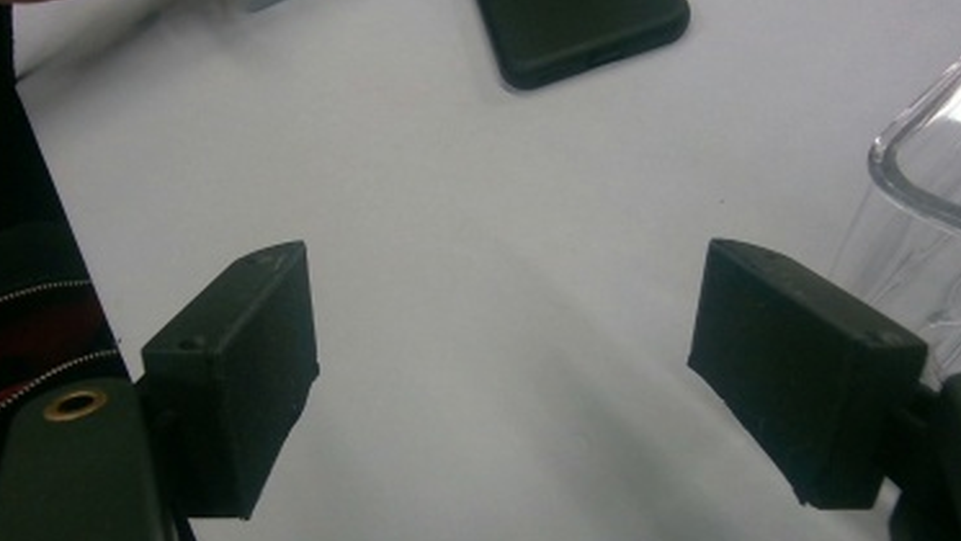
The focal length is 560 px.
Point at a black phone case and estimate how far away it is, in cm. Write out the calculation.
Position in the image: (570, 24)
Endpoints: (490, 34), (681, 34)
Size in the image = 681 - 490 = 191 px
Actual size ≈ 7.8 cm
Depth = focal length × actual size / size in the image = 560 × 7.8 / 191 = 22.9 cm
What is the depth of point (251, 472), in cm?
7.7
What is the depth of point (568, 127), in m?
0.21
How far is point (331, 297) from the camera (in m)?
0.20
